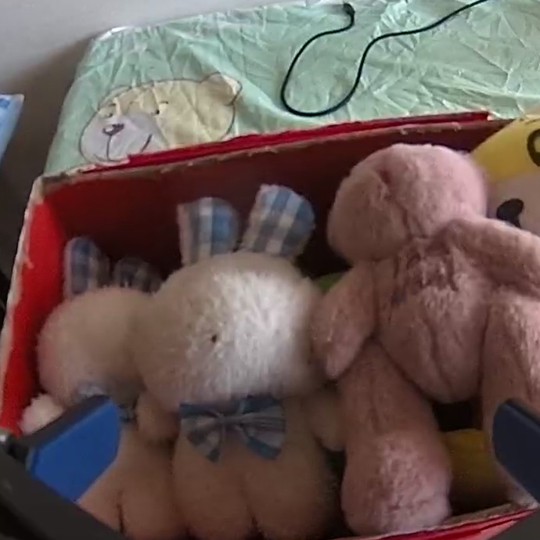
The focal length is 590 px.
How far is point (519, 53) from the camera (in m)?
0.545
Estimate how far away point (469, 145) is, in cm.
29.1
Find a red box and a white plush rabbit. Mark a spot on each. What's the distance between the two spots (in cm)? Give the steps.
Red box: at (126, 204), depth ≈ 29.1 cm
White plush rabbit: at (221, 339), depth ≈ 19.8 cm
Offset across the image ≈ 8.6 cm
Depth offset = 29.1 - 19.8 = 9.3 cm
Total distance = √(offset across the image² + depth offset²) = √(8.6² + 9.3²) = 12.7 cm
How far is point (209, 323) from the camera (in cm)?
19.9
